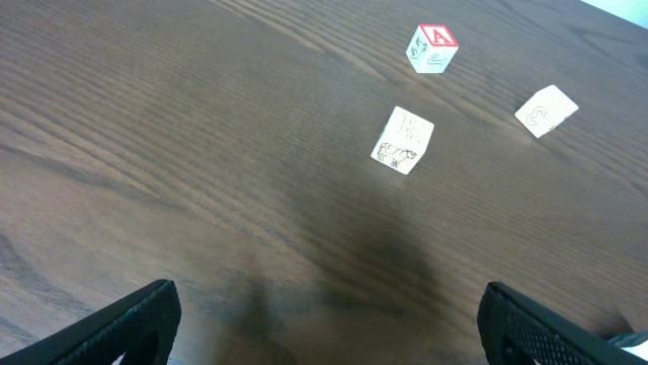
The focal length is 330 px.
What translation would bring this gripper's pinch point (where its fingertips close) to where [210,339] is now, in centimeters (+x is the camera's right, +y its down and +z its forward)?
(-5.7, 4.4, 6.7)

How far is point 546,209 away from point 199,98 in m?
0.276

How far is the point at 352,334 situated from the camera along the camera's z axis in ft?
0.586

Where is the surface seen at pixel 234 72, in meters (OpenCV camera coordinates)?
(-0.072, -0.086, 0.255)

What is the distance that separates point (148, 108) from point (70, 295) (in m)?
0.122

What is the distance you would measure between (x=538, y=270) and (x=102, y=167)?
29.0 cm

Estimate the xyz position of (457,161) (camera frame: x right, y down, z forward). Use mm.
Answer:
(103, -17, 259)

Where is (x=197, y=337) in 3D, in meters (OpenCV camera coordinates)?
(-0.064, 0.076, 0.162)

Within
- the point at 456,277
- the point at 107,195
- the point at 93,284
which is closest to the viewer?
the point at 93,284

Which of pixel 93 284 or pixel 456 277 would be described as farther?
pixel 456 277

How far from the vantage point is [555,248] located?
0.780 feet

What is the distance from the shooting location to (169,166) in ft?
0.668

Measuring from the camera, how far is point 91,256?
169mm

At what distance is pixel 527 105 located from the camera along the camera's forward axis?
0.293m

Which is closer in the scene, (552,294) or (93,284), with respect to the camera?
(93,284)

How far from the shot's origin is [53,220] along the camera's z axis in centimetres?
17.4

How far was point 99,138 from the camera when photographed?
0.665 feet

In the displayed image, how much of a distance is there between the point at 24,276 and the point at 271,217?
0.407 feet

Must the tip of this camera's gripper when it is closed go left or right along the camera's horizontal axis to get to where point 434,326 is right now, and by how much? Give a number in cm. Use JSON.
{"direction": "right", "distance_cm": 6.4}

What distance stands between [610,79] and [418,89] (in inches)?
10.49

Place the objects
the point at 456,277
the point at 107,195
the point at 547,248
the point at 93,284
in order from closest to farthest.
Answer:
the point at 93,284, the point at 107,195, the point at 456,277, the point at 547,248

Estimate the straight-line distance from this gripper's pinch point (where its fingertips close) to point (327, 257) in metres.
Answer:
0.102

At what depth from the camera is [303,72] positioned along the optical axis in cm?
27.1

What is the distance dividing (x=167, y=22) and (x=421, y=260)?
268 mm

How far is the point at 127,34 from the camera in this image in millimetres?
250

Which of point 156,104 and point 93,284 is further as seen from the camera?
point 156,104

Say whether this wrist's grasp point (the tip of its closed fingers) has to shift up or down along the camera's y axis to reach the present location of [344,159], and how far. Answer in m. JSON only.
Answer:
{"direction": "up", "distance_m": 0.051}
